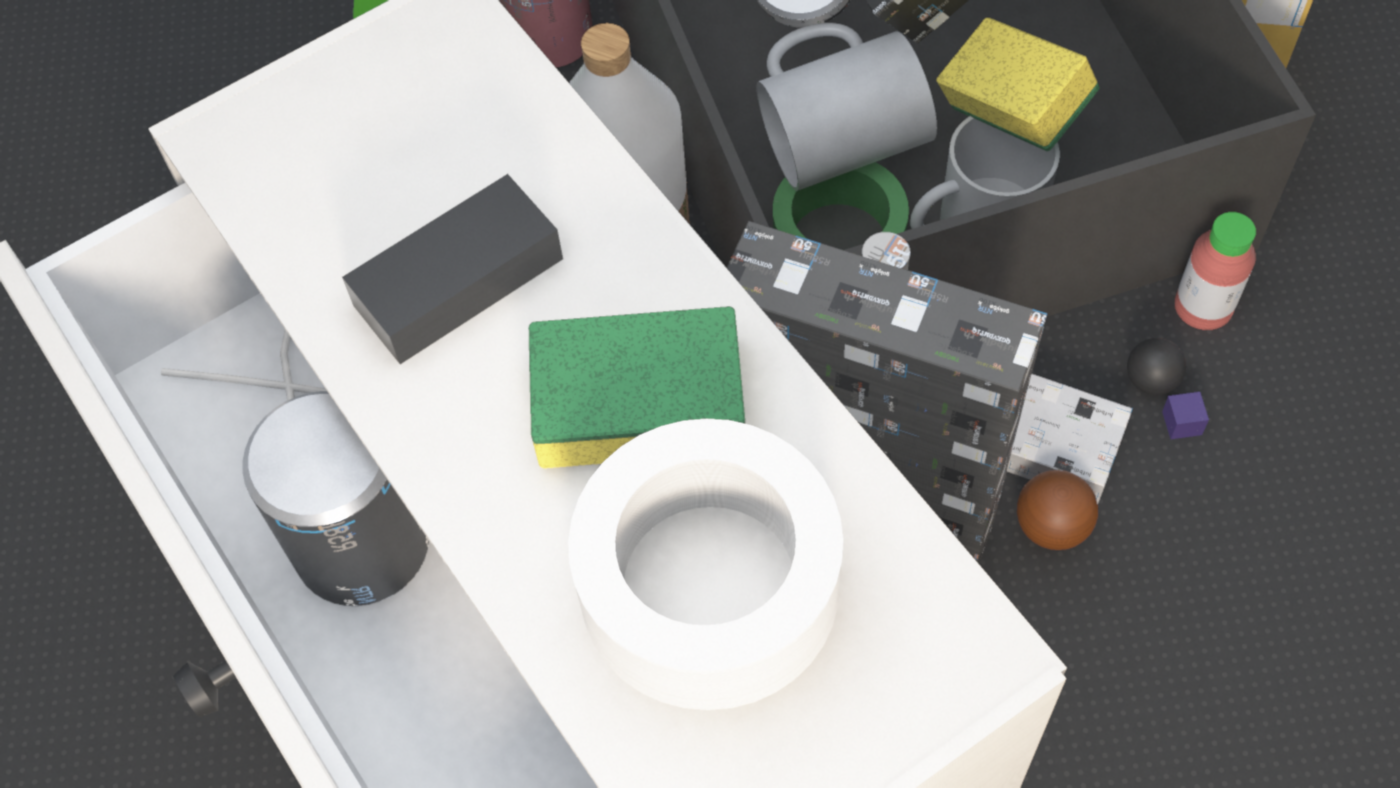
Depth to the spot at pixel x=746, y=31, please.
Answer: Around 1.50 metres.
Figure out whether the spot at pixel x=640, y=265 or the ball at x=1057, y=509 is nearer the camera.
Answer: The spot at pixel x=640, y=265.
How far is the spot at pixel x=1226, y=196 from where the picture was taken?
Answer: Around 1.29 metres.
